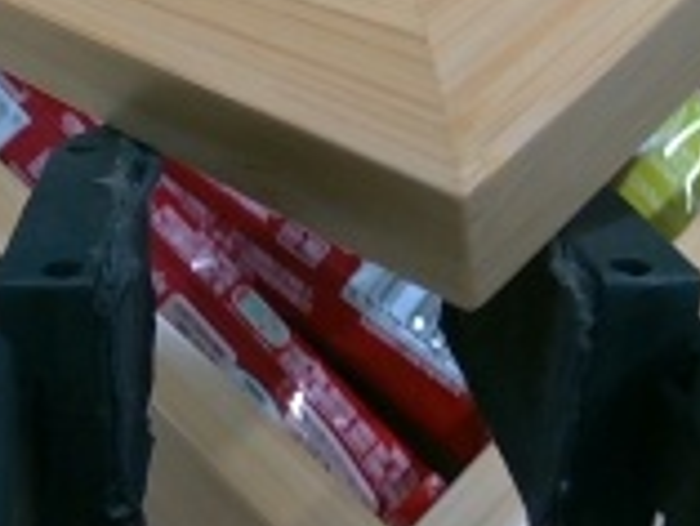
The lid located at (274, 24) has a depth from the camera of 0.092 metres.
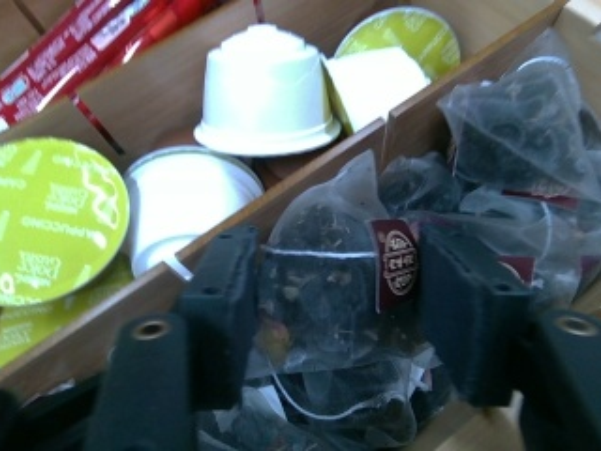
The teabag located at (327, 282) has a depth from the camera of 0.101 metres.
